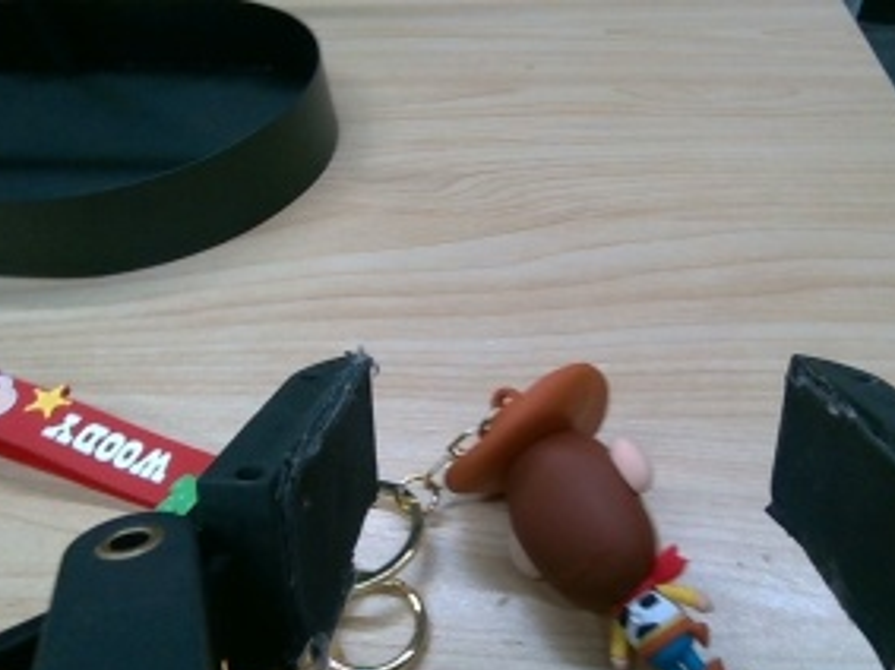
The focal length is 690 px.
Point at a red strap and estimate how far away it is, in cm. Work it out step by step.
Location: (64, 434)
Edge pixels: (57, 476), (83, 402)
Span in the image = sqrt((83 - 57)^2 + (476 - 402)^2) = 78 px
Real span ≈ 1.9 cm
Distance from the camera = focal length * real span / span in the image = 690 * 1.9 / 78 = 16.8 cm
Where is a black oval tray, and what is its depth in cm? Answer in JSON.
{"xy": [232, 175], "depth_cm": 22.4}
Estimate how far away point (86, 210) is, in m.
0.208
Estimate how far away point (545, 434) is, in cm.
13.9
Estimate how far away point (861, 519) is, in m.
0.081
